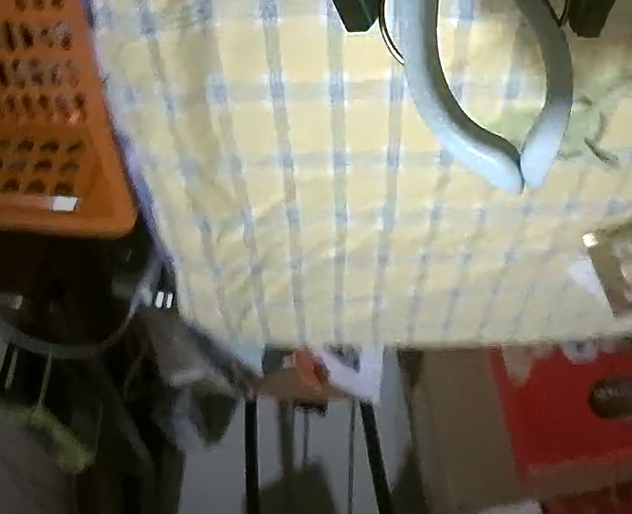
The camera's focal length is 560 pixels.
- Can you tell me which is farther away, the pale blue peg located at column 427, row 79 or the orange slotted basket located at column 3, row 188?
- the orange slotted basket
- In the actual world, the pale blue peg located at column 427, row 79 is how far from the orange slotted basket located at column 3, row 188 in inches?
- 16.1 inches
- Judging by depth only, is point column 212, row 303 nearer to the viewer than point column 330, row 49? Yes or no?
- no
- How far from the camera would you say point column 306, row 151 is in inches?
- 11.7 inches
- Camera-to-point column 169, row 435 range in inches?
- 40.3 inches
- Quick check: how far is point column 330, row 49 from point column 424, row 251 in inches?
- 6.5 inches
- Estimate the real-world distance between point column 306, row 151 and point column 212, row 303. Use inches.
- 6.6 inches
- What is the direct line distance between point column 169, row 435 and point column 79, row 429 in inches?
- 18.6 inches
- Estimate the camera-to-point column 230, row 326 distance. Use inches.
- 17.4 inches
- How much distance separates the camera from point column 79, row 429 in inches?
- 22.6 inches
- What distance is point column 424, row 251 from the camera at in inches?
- 14.4 inches
